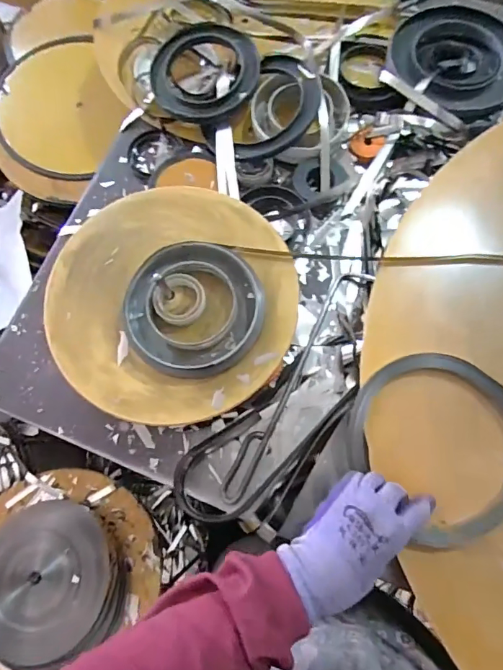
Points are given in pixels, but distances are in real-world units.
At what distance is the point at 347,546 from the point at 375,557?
0.024m

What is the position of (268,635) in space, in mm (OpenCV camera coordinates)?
(12, 209, 302)

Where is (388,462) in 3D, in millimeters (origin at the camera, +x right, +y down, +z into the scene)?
(142, 132, 447)

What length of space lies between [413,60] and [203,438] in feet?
1.973

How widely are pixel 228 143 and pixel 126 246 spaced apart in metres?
0.210

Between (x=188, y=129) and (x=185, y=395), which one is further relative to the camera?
(x=188, y=129)

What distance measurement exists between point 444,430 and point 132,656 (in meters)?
0.344

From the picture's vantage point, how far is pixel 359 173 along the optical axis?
0.600m

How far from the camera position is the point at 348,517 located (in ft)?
1.188

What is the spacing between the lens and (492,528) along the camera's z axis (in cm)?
42.5

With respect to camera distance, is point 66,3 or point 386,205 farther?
point 66,3

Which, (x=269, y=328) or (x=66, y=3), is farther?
(x=66, y=3)

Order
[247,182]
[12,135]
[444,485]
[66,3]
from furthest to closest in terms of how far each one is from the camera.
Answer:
1. [66,3]
2. [12,135]
3. [247,182]
4. [444,485]

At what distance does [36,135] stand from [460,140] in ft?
2.291

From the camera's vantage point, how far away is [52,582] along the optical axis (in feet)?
2.246

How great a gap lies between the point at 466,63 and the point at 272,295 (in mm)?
466

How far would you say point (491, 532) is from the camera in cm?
42.5

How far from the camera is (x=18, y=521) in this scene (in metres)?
0.760

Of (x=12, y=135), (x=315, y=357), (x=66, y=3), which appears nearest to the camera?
(x=315, y=357)

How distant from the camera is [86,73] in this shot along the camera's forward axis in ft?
2.597

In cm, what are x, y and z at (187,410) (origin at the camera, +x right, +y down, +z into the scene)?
(-6.9, 8.1, 46.7)

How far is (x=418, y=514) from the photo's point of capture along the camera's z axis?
0.377 m

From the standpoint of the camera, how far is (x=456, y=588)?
41.2cm
